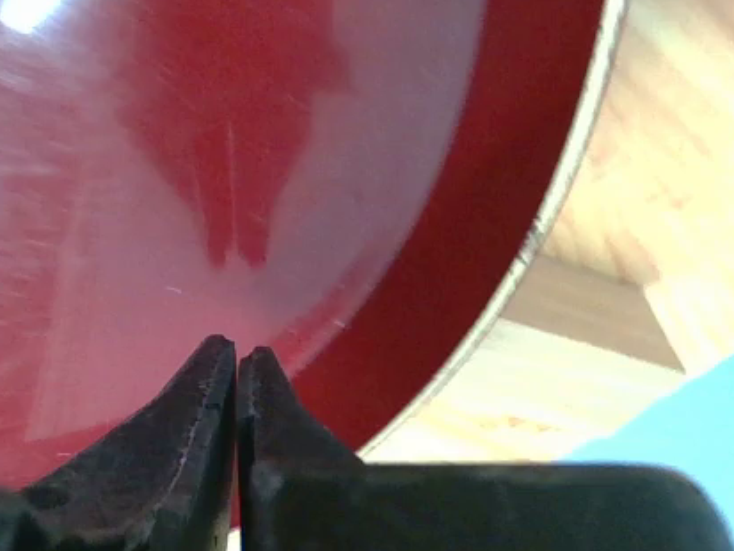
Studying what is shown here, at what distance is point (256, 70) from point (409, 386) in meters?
0.061

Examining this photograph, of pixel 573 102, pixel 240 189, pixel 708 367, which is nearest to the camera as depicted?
pixel 573 102

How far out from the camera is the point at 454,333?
134mm

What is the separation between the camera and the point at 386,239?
145 mm

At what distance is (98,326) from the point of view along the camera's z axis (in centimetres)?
15.8

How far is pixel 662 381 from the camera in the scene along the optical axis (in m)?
0.194

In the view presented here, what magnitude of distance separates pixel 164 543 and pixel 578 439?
0.547ft

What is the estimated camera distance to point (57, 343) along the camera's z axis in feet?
0.524

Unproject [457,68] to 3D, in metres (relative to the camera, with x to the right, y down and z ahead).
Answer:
(0.014, -0.033, 0.125)

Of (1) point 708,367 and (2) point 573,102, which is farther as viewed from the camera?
(1) point 708,367

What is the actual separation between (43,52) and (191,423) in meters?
0.066

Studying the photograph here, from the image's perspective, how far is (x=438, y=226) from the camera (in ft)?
0.457

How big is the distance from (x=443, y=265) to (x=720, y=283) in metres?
0.078

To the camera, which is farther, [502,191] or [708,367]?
[708,367]

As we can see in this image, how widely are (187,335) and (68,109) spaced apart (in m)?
0.055

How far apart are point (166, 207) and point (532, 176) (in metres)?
0.066

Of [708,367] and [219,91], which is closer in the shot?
[219,91]

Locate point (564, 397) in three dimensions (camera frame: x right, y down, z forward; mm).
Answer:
(48, 30, 199)

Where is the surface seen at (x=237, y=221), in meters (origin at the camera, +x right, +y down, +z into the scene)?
(-0.025, -0.010, 0.143)

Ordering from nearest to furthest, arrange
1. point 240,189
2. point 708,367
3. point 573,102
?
point 573,102
point 240,189
point 708,367

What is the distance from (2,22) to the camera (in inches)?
4.50

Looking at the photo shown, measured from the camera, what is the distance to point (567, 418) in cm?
20.7

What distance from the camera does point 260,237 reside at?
14.6cm
